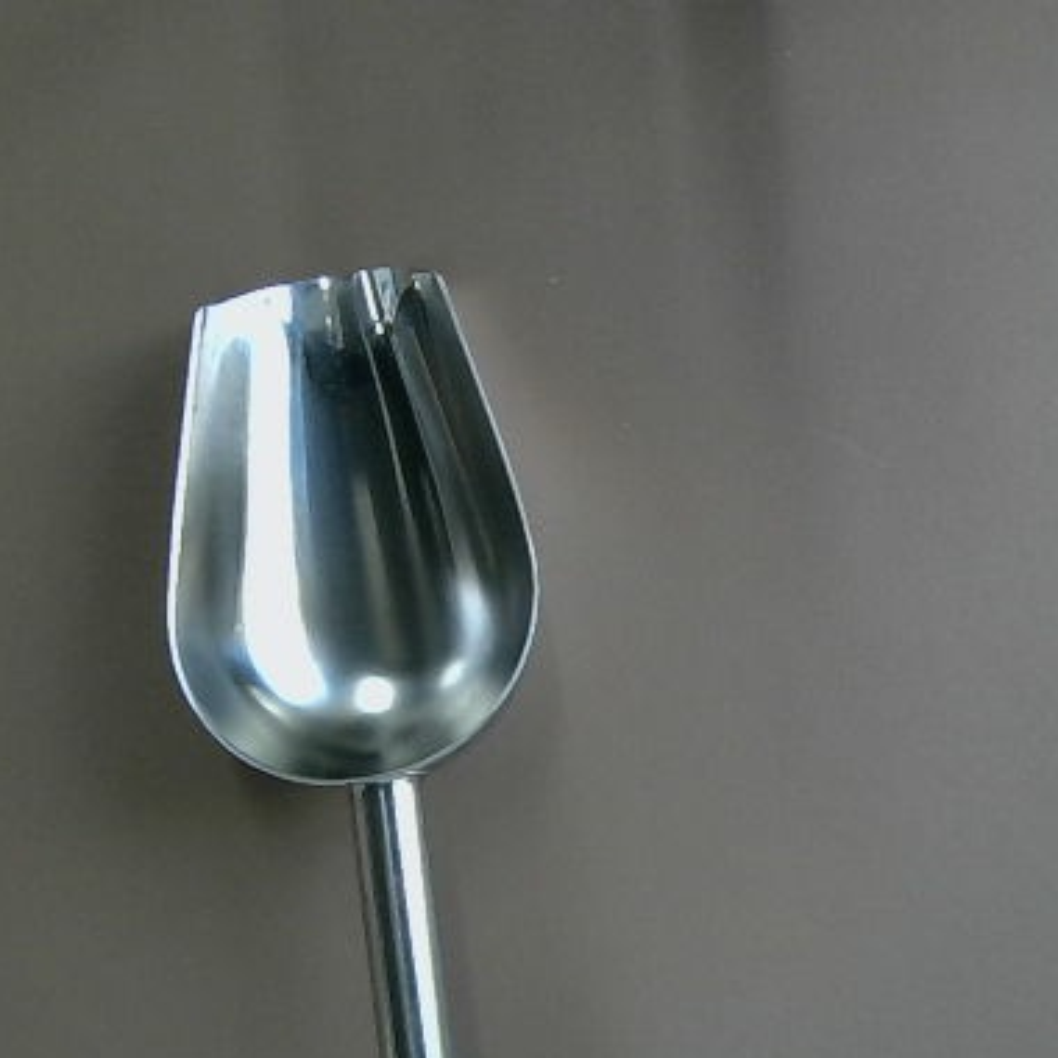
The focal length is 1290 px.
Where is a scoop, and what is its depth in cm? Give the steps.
Location: (352, 563)
Opposite edges: (186, 697), (486, 722)
Apparent span = √((486 - 186)² + (722 - 697)²) = 301 px
True span ≈ 7.7 cm
Depth = focal length · true span / apparent span = 1290 · 7.7 / 301 = 33.0 cm
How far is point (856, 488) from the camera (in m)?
0.362
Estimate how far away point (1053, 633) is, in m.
0.359
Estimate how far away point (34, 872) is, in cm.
37.5
